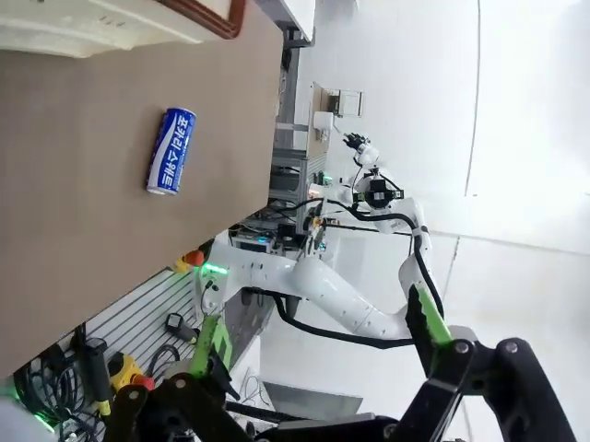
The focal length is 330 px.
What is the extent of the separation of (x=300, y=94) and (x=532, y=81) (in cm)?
303.6

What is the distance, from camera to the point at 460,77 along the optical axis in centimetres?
341.7

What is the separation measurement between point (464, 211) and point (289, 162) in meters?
2.53

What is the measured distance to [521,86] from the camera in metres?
3.15

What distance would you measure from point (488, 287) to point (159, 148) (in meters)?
4.70

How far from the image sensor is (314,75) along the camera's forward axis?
4.04 metres

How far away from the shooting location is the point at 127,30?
0.709ft

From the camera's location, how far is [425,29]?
11.015 feet

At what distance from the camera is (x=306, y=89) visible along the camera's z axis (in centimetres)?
413.9

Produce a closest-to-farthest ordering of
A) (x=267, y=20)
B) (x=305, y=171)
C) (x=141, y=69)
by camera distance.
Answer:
1. (x=141, y=69)
2. (x=267, y=20)
3. (x=305, y=171)

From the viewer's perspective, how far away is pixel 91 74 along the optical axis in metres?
0.32

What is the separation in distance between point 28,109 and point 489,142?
432.8 centimetres

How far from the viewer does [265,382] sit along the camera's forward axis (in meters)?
1.05

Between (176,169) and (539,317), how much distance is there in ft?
17.25

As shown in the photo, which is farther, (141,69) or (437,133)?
(437,133)

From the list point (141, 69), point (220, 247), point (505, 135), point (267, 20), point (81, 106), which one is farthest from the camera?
point (505, 135)

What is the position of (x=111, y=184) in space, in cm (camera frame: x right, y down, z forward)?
(-24.8, -5.6, 40.2)

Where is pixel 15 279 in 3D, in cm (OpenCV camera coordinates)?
(-29.7, 5.7, 26.2)

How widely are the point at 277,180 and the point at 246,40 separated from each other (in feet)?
6.86

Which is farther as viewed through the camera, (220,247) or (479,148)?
(479,148)

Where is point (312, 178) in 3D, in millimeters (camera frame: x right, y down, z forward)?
(149, -402, 2773)

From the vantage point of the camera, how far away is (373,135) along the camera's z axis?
158.83 inches

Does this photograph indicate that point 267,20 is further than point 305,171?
No
